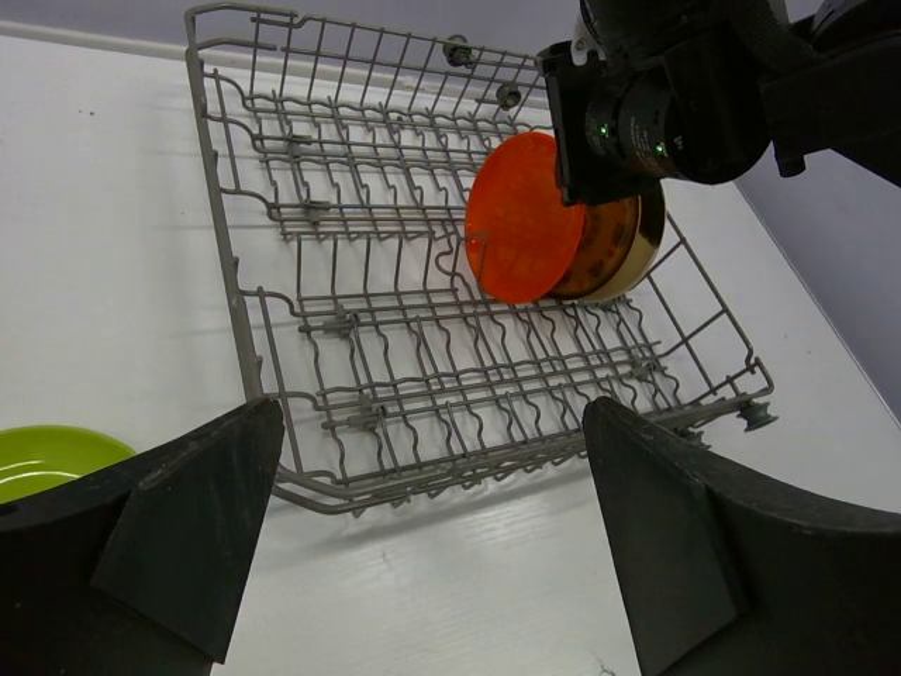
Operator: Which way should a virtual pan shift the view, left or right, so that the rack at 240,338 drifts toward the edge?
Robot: Right
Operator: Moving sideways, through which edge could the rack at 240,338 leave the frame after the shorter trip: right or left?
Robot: Left
